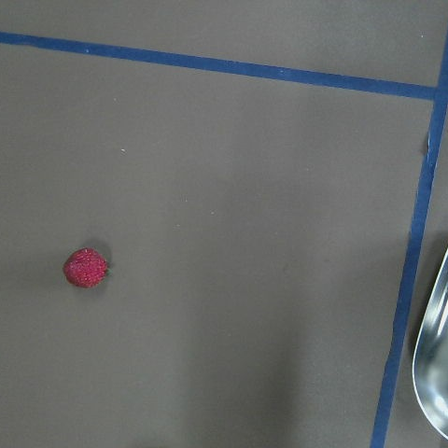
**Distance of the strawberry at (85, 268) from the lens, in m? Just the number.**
0.335

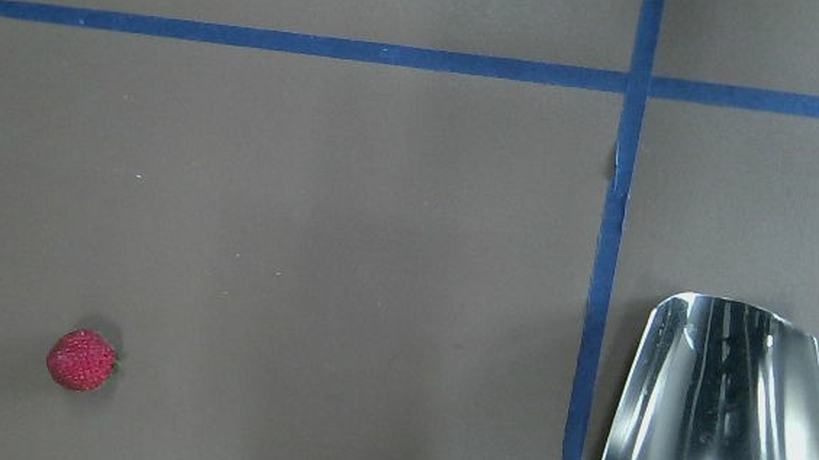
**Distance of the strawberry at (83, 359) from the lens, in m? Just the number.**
0.334

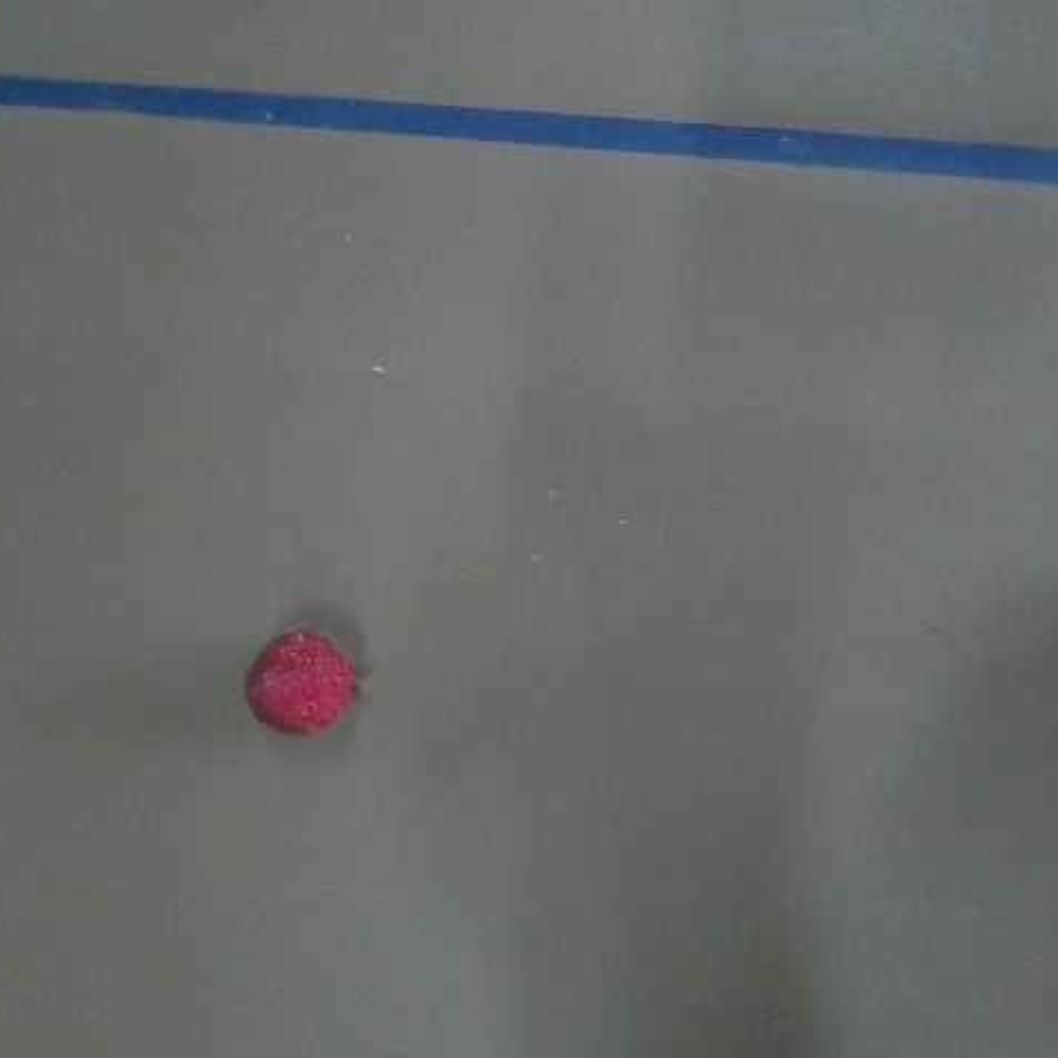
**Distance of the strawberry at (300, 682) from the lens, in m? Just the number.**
0.302

